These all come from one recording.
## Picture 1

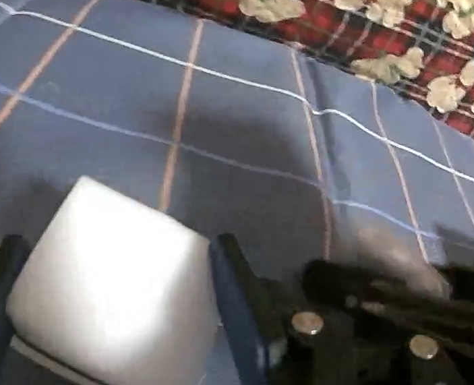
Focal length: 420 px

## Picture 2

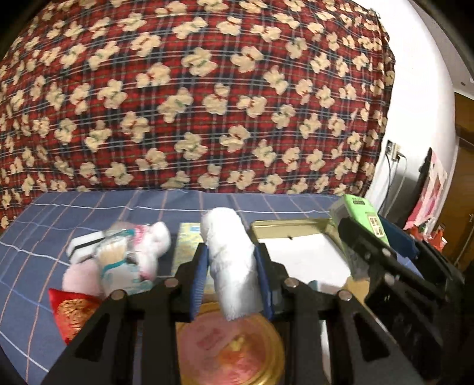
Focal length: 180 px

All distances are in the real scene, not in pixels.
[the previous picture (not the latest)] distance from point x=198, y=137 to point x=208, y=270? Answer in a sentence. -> The distance from point x=198, y=137 to point x=208, y=270 is 12.4 centimeters.
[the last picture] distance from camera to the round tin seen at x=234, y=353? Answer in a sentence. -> The depth at the round tin seen at x=234, y=353 is 11.1 centimeters.
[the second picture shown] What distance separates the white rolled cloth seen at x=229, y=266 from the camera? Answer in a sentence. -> The distance from the camera to the white rolled cloth seen at x=229, y=266 is 10.0 centimeters.
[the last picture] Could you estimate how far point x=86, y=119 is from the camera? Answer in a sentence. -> Point x=86, y=119 lies at roughly 29.2 centimeters from the camera.
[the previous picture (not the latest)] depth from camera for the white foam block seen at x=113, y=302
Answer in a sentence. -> The depth at the white foam block seen at x=113, y=302 is 10.1 centimeters.
